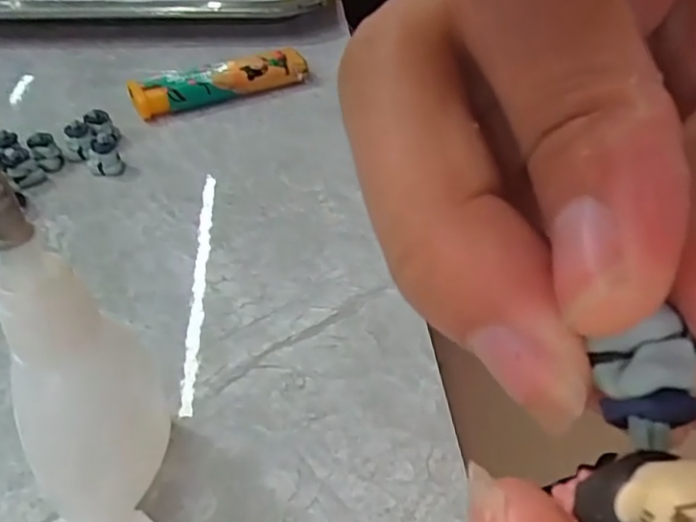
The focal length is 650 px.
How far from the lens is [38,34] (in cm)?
33.1

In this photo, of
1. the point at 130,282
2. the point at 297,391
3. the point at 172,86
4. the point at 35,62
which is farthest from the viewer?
the point at 35,62

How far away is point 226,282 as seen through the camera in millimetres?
204

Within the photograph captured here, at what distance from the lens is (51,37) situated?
33.0 cm

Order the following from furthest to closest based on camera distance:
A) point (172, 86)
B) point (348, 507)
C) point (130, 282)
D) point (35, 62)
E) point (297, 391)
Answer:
point (35, 62) > point (172, 86) > point (130, 282) > point (297, 391) > point (348, 507)

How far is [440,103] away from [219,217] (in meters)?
0.160

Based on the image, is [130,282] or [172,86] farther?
[172,86]

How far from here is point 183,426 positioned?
16.5cm

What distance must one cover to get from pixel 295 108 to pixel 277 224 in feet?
0.265

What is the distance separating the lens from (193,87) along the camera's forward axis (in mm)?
276

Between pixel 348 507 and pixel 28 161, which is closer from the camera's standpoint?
pixel 348 507

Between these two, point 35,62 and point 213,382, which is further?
point 35,62

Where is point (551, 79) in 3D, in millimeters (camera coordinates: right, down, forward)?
(21, -19, 67)

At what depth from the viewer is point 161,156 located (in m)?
0.254

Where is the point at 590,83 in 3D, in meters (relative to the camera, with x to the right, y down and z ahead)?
(0.024, -0.018, 0.065)

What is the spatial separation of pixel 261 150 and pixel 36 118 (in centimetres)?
10.1

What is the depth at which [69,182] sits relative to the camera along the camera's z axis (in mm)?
241

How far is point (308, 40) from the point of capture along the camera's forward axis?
0.335 metres

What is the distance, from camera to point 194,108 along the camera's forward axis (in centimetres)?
27.8

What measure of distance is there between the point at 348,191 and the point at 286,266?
46 mm

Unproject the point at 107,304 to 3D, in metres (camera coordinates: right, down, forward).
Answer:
(-0.073, 0.013, 0.196)

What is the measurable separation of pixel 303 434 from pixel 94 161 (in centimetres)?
13.8

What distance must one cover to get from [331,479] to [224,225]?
0.101 meters
